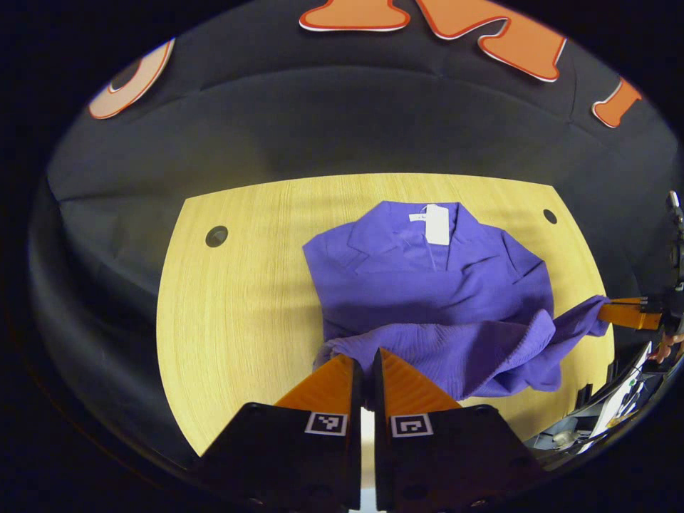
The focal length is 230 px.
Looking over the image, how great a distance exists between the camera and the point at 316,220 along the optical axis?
46.1 cm

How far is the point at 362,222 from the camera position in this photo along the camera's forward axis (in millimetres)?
440

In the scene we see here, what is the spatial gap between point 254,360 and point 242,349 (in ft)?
0.102

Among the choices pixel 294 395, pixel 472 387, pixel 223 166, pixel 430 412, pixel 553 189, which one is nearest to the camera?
pixel 430 412

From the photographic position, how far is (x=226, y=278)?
0.412 meters

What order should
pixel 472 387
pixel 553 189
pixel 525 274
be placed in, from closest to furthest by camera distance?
pixel 472 387 → pixel 525 274 → pixel 553 189

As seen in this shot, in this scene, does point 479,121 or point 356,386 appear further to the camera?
point 479,121

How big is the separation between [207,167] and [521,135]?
0.695 metres

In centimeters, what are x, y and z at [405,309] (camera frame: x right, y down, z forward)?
(10.4, 9.9, 35.5)

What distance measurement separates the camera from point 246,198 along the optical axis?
0.509m

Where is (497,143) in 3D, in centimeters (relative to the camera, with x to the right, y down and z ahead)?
(33.1, -29.0, 35.7)

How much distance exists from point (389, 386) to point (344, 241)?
0.347 meters

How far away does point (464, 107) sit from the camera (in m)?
0.271

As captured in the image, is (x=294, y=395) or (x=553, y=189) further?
(x=553, y=189)

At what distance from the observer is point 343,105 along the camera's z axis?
284 mm

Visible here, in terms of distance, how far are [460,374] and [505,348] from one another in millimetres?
44

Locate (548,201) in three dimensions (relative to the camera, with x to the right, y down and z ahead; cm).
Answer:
(62.7, -20.1, 46.6)

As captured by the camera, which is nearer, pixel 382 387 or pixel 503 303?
pixel 382 387

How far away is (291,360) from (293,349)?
21 mm

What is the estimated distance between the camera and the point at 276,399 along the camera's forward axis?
0.980ft

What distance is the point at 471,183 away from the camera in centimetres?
49.7

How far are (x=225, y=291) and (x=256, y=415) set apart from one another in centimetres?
38.8

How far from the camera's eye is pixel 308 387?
9.3 cm
